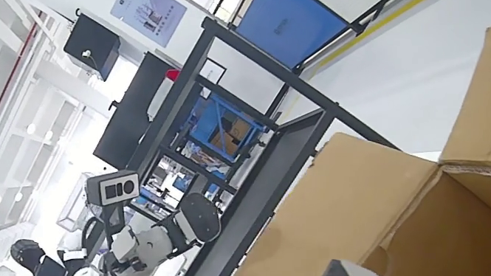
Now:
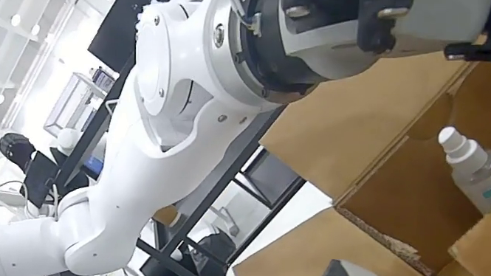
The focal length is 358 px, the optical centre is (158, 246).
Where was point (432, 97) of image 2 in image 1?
[369, 250]
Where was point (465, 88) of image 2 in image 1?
[398, 239]
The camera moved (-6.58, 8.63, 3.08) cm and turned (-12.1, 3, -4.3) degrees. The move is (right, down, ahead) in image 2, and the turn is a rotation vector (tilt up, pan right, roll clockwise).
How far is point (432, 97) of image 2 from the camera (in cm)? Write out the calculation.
In image 1: (369, 250)
Lens distortion: too large to triangulate
Estimated depth ≈ 31.8 cm
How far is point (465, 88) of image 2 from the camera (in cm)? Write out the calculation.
In image 1: (398, 239)
Lens distortion: too large to triangulate
Estimated depth ≈ 30.7 cm
